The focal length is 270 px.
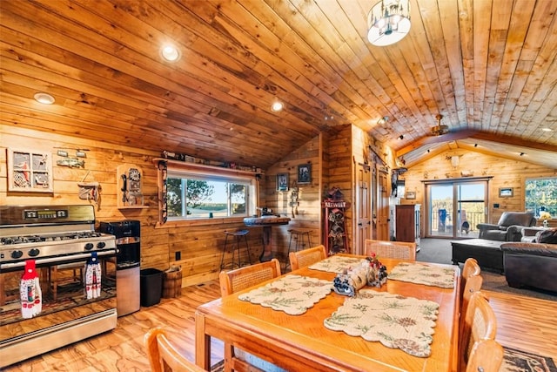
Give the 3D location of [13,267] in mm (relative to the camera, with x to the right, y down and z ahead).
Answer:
(-2111, 645, 2152)

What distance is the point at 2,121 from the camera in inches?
97.0

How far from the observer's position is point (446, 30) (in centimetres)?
253

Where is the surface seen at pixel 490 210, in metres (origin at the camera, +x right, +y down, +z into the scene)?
(6.65, 0.76, 8.48)

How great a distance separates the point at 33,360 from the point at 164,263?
1.66 m

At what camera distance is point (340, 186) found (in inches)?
186

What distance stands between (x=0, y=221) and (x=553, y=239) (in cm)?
670

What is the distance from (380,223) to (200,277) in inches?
159

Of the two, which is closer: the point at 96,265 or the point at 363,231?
the point at 96,265

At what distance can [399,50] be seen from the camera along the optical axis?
112 inches

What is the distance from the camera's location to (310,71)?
3010 mm

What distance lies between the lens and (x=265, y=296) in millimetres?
1306

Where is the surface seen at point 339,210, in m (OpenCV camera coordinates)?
(1.04, 0.41, 4.57)

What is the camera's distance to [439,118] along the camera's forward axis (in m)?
5.24

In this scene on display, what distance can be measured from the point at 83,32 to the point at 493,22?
331cm

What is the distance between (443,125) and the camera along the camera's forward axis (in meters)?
5.68

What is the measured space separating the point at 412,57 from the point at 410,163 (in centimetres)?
761

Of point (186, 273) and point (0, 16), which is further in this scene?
point (186, 273)

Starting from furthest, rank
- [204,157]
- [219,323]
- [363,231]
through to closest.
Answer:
[363,231]
[204,157]
[219,323]

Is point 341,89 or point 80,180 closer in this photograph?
point 80,180

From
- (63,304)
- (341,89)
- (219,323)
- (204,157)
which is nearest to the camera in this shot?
(219,323)

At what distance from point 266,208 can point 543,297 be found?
13.6 feet

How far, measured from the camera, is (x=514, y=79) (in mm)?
3254
